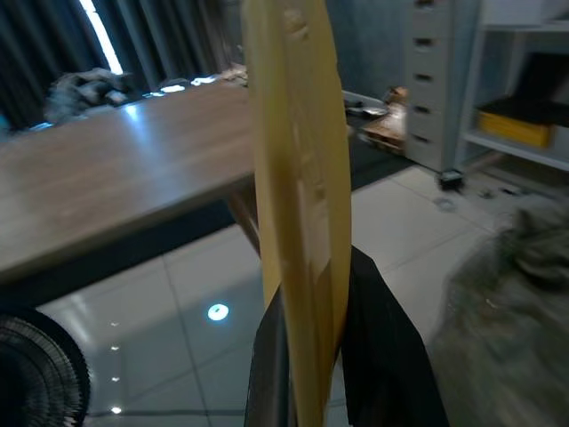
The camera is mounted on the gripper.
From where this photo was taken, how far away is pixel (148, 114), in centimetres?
About 83.4 centimetres
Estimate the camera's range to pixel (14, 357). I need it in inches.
About 21.7 inches
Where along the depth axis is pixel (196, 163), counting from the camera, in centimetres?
About 51.5 centimetres
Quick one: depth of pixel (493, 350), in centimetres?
About 54.7 centimetres
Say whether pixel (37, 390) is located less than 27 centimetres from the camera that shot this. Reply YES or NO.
NO
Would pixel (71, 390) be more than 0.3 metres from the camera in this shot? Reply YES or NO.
YES
